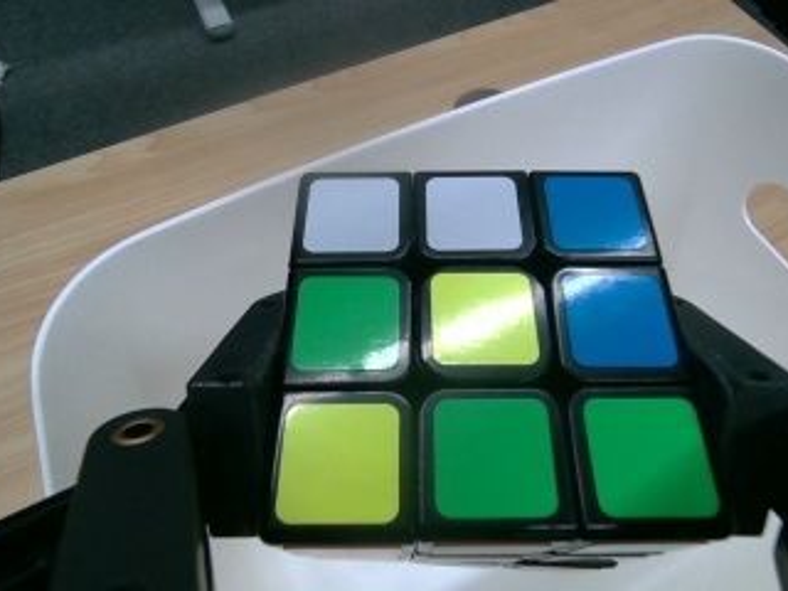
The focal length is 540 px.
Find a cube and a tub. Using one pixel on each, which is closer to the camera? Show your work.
Cube: at (486, 353), depth: about 7.9 cm
Tub: at (752, 136), depth: about 20.5 cm
Compare the depths: 7.9 < 20.5
Closer: cube
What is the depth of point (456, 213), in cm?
9.1
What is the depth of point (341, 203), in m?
0.09
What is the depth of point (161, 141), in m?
0.36
